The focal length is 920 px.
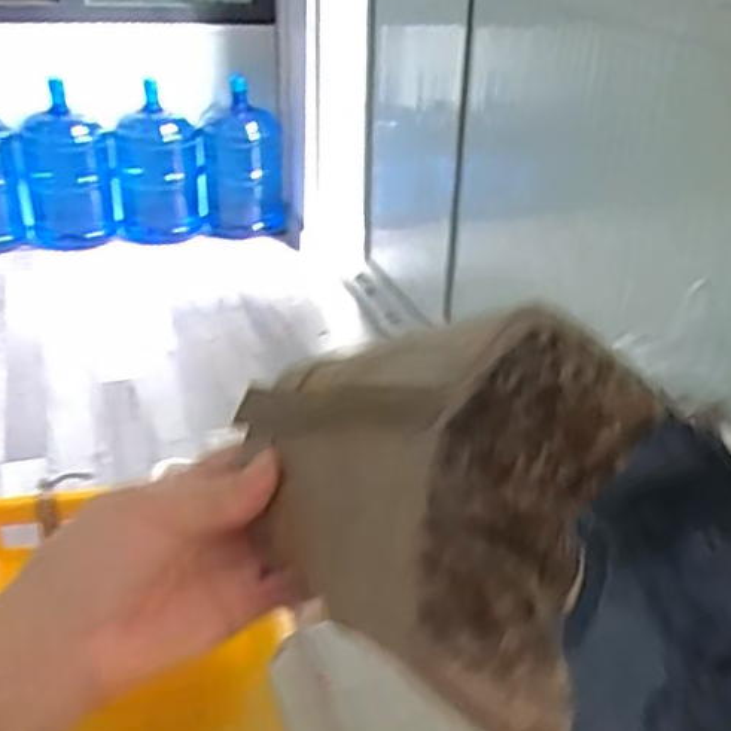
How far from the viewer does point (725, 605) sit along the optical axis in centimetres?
40.6

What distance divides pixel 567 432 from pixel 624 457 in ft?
0.088

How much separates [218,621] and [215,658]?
864 mm

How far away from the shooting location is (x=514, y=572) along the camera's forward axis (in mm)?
385

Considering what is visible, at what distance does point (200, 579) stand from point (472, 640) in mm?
114

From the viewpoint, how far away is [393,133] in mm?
2814

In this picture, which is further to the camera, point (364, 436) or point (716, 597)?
point (716, 597)

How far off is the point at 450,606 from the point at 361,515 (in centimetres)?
7.1

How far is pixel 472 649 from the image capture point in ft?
1.131

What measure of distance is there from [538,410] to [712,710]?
5.90 inches

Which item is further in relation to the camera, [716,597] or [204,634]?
[716,597]

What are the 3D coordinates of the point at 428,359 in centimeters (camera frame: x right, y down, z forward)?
(2.3, -0.2, 33.1)

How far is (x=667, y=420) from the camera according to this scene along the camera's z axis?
15.61 inches

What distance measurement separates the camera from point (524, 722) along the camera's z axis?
326 mm

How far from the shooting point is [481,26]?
206.8cm

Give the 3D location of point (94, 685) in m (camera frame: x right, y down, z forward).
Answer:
(-0.099, 0.117, 0.335)

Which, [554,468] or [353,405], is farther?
[554,468]

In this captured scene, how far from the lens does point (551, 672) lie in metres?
0.354

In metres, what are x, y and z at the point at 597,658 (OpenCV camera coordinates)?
(0.100, 0.127, 0.385)

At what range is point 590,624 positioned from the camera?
389mm

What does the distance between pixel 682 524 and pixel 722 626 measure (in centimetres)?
5.0
